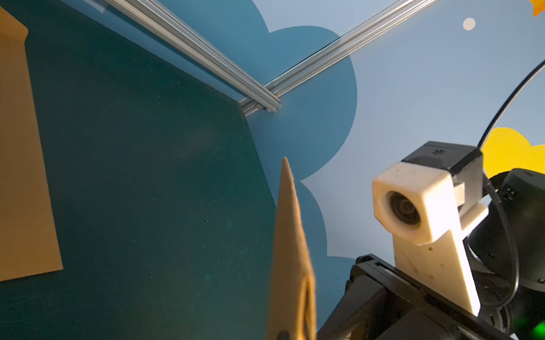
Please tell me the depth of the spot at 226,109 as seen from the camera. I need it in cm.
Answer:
65.2 cm
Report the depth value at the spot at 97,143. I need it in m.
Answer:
0.329 m
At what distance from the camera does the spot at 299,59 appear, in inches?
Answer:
26.6 in
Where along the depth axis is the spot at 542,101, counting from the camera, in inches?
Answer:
19.9 in
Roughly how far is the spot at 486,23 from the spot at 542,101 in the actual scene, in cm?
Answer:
19.5 cm
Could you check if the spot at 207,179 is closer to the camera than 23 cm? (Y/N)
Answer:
N
